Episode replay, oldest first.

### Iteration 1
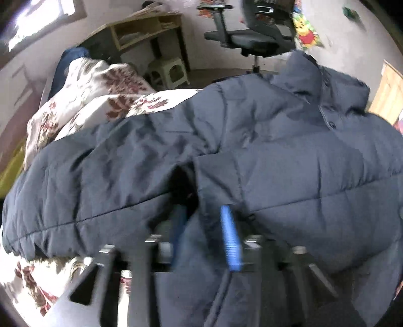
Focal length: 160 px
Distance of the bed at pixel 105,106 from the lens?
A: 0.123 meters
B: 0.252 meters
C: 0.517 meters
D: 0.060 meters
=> B
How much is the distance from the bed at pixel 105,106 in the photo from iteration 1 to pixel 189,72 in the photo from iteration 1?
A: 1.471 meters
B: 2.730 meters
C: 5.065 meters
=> A

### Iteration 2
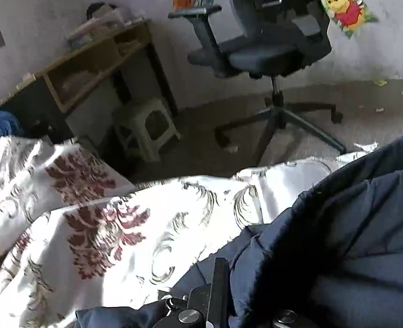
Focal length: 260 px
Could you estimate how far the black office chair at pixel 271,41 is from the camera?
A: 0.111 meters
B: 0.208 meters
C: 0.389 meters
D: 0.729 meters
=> D
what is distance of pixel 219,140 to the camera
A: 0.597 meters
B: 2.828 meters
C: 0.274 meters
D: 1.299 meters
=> D
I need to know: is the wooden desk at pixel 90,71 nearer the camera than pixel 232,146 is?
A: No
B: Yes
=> B
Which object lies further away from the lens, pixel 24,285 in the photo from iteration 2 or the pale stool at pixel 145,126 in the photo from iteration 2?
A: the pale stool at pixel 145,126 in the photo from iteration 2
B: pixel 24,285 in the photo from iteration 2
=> A
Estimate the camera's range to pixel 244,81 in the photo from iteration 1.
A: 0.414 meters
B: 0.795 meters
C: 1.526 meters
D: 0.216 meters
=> D
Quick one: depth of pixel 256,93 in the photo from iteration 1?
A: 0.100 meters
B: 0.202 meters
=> B
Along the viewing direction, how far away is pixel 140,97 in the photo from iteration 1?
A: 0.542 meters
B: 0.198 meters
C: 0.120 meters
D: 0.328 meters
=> D
